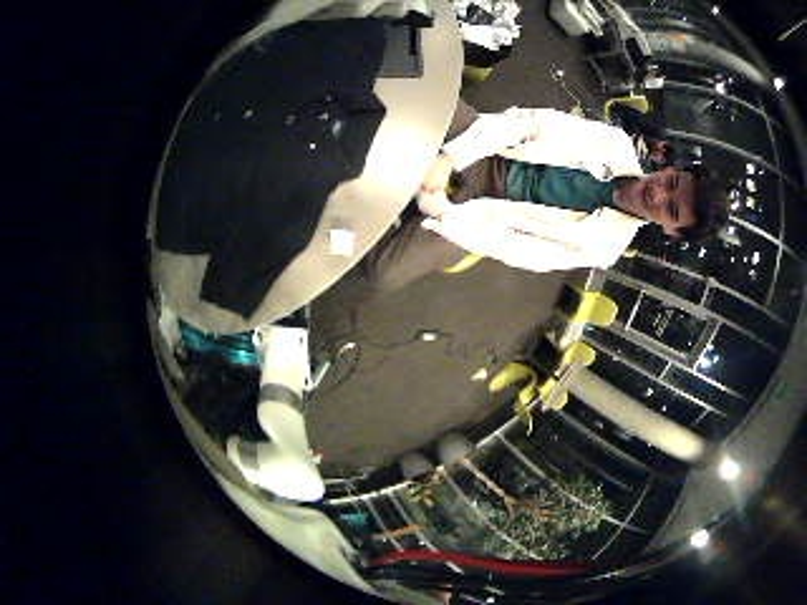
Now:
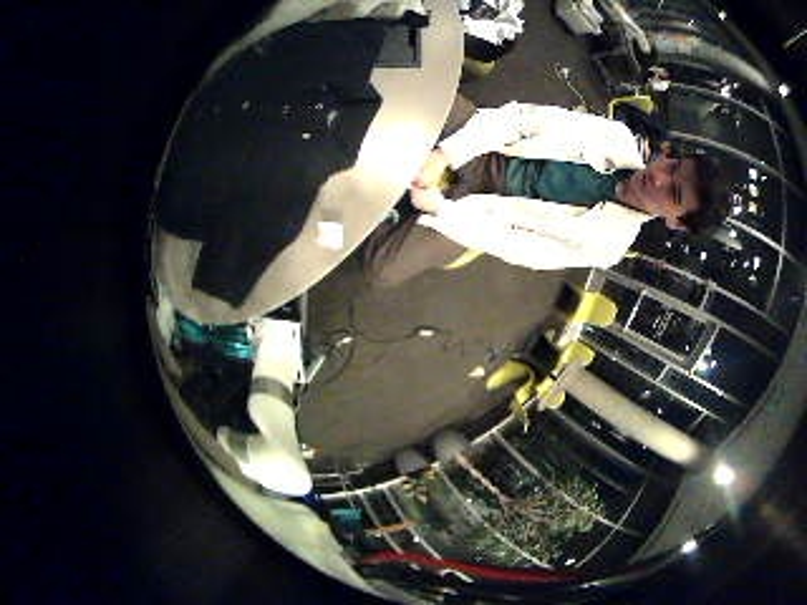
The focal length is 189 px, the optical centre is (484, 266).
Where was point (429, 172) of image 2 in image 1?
[435, 176]
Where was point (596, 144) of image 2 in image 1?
[594, 152]
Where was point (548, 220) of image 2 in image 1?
[549, 224]
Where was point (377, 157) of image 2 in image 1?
[382, 164]
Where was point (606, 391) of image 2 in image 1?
[609, 391]
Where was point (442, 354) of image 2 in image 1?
[445, 357]
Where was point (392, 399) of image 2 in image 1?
[395, 403]
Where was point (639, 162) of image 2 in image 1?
[636, 169]
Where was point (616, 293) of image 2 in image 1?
[616, 293]
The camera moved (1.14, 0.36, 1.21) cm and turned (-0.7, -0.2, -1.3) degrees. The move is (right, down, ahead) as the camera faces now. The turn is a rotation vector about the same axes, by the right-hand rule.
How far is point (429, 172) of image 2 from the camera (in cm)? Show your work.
Match in image 1: (435, 176)
Lens distortion: small
Without the rotation = (435, 176) rotated by (0.7, 0.2, 1.3) degrees = (438, 172)
Disparity in x = 438 - 429 = 9 px, too small to triangulate
Estimated depth ≈ 46.3 cm
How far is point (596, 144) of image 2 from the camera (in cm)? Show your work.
Match in image 1: (594, 152)
Lens distortion: too large to triangulate
Estimated depth ≈ 41.1 cm
